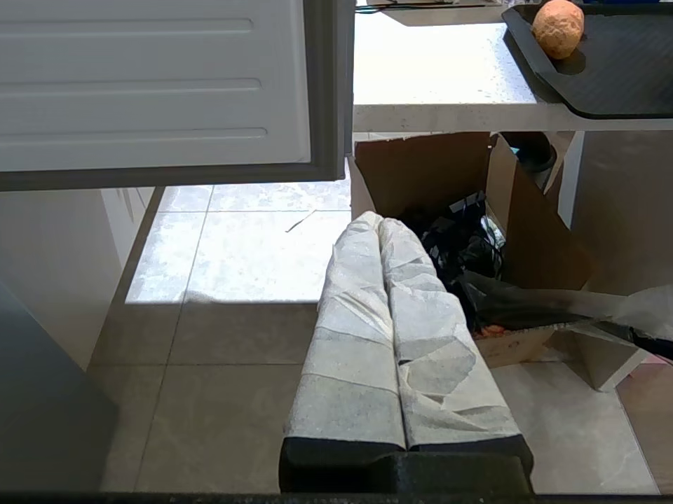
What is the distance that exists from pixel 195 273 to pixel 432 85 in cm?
103.1

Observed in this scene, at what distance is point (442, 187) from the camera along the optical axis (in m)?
1.339

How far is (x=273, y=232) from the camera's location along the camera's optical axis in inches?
59.64

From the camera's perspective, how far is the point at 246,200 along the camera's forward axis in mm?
1612

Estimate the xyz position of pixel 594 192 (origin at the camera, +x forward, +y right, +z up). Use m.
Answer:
(1.077, 0.605, 0.141)

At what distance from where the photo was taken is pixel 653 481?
103.9 cm

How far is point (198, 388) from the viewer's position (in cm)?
115.6

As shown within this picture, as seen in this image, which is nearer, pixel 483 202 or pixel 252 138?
pixel 252 138

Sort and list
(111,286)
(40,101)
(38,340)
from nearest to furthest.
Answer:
(40,101), (38,340), (111,286)

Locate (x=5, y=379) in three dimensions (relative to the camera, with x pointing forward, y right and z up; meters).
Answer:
(0.712, -0.516, -0.199)

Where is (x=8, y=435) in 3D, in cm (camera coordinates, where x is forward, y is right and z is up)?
(71.9, -51.7, -29.1)

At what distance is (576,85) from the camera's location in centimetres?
57.5

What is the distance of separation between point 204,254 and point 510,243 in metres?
0.910

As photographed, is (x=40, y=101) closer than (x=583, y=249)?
Yes

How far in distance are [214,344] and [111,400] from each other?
27.4 cm

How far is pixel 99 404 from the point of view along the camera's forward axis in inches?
40.46

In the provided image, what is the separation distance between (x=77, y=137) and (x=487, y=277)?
993 mm

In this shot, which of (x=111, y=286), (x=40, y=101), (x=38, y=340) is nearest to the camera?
(x=40, y=101)

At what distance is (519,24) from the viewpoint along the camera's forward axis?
2.057ft

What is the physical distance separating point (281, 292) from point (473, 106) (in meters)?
0.919

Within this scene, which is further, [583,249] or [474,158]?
[474,158]

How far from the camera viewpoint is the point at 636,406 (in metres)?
1.154

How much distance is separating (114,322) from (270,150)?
1024 millimetres
